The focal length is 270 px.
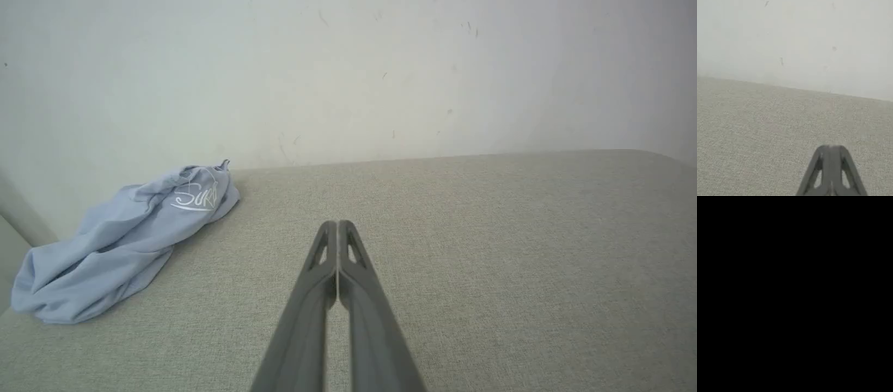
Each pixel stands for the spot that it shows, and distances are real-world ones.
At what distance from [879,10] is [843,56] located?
0.126m

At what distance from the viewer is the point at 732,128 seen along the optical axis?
14.96 inches

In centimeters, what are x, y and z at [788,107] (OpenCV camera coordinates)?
(-1.0, 1.6, 44.1)

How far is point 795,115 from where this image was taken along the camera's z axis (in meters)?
0.416

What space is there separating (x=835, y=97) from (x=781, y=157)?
19.3 centimetres

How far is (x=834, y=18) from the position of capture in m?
0.578

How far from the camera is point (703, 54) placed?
0.722 meters

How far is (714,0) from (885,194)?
0.555 metres

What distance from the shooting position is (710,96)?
1.537 ft

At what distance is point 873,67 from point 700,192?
455mm

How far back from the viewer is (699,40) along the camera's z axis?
703mm

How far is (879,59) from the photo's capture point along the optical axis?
0.592 meters

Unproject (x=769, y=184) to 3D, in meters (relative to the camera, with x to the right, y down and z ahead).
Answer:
(-0.027, 0.093, 0.289)

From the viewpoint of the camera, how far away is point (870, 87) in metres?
0.630

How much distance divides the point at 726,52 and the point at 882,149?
1.597 ft

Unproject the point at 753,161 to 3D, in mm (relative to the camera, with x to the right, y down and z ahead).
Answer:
(-49, 75, 320)

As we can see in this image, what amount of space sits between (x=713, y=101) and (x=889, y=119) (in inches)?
11.20

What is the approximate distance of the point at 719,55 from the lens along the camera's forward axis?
0.708m
